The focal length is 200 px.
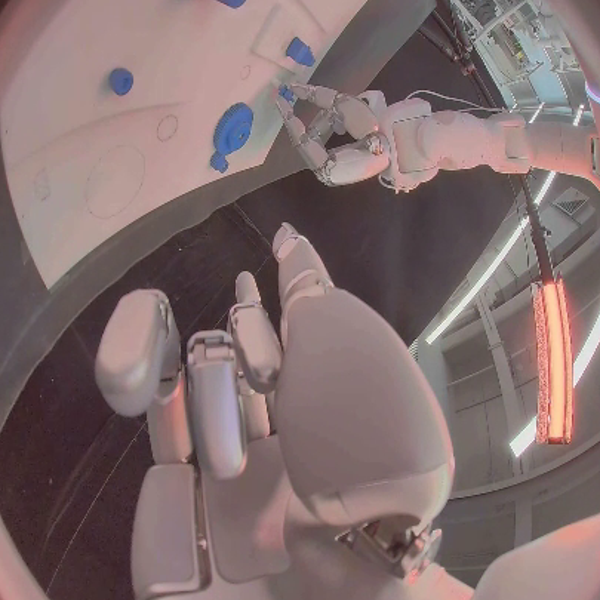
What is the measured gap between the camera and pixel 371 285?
1022 mm

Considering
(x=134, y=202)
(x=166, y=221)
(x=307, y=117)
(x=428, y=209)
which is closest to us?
(x=134, y=202)

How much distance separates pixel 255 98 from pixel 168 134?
132mm

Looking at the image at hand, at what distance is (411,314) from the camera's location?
3.565 ft

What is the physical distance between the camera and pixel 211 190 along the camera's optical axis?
0.303 m

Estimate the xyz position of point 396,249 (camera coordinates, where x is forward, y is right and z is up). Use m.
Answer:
(0.924, 0.479, 0.206)

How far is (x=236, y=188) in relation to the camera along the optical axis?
15.01 inches

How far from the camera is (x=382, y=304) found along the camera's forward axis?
107.6 centimetres

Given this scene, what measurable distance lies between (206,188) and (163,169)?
0.376 ft

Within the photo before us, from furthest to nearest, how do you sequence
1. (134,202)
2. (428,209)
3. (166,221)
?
(428,209), (166,221), (134,202)

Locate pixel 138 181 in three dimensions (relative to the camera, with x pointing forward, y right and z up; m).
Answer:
(0.155, -0.166, 0.100)

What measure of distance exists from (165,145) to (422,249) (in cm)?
106.6

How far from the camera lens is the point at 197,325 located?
2.367 feet

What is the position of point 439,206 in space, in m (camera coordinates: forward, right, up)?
(0.781, 0.657, 0.364)

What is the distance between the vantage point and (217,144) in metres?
0.215

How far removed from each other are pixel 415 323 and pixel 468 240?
50.9 cm

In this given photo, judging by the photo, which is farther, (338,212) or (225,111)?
(338,212)

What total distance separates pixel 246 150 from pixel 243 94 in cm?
11.1

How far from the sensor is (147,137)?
0.131 m

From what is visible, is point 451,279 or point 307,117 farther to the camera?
point 451,279

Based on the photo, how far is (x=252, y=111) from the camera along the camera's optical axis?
8.98 inches

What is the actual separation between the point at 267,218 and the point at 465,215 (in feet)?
3.275

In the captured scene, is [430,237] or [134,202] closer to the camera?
[134,202]
